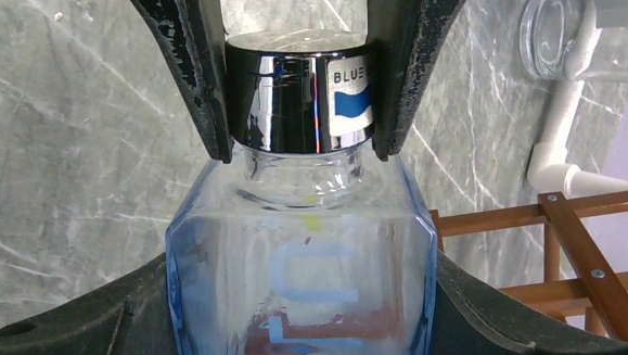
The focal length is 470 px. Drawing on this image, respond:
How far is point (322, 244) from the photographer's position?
9.9cm

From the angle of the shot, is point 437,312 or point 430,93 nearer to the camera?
point 437,312

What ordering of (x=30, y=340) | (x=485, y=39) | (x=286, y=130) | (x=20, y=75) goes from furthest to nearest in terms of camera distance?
1. (x=485, y=39)
2. (x=20, y=75)
3. (x=286, y=130)
4. (x=30, y=340)

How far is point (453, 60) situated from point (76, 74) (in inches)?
11.65

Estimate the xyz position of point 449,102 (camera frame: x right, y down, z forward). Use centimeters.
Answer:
(11.9, -6.5, 41.1)

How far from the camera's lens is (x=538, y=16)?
0.452m

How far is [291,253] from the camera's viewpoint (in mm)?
99

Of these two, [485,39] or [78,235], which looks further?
[485,39]

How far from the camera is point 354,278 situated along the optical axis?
10.0cm

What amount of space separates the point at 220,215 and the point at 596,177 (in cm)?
47.1

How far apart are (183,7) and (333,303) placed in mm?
65

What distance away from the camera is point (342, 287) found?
10.0 centimetres

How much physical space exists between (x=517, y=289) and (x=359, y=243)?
25.6 centimetres

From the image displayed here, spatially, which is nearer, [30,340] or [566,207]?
[30,340]

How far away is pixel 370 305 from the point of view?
0.102 m

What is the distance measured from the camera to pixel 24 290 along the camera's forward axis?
237mm

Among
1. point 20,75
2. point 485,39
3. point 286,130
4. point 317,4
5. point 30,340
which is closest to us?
point 30,340

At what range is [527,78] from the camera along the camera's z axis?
481mm

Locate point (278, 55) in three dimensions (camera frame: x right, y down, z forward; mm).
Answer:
(-7, -24, 92)

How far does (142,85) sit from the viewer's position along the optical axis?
253 mm

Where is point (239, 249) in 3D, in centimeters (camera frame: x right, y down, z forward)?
(-1.6, 1.5, 10.0)

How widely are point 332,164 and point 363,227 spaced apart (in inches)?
0.59
